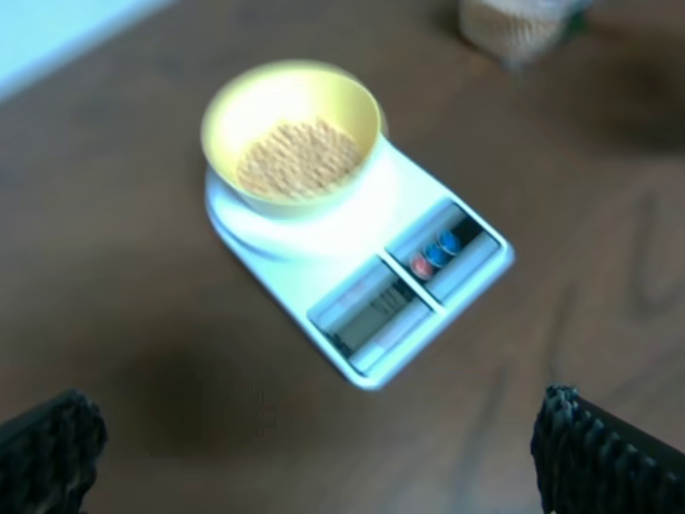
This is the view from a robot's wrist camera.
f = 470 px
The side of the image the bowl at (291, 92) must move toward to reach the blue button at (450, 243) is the right.
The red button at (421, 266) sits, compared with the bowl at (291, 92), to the right in the photo.
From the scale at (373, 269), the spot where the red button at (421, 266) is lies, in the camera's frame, 0.034m right, 0.002m up and 0.002m forward.
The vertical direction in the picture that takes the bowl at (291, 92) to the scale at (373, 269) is down.
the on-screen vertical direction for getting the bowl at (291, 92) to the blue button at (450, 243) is down
